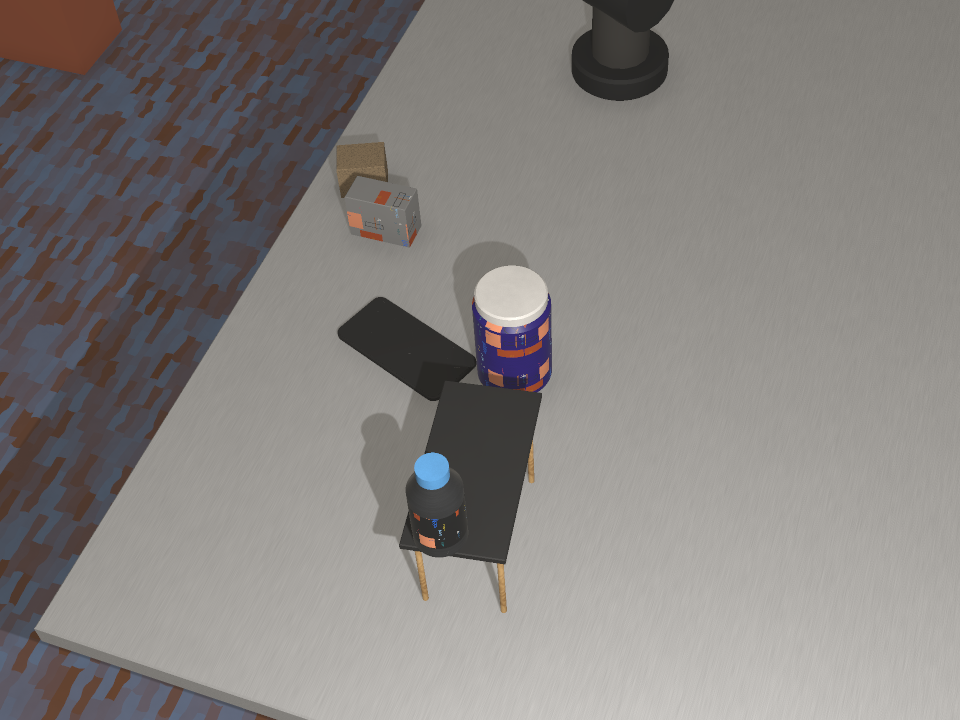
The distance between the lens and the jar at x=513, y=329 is 141 cm.
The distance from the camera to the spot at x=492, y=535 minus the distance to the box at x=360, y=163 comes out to -45 cm.
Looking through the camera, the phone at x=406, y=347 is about 155 cm away.
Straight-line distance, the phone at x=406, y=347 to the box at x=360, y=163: 28 cm.
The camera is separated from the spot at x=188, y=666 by 132 cm.
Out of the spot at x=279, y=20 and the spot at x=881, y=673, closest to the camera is the spot at x=881, y=673.
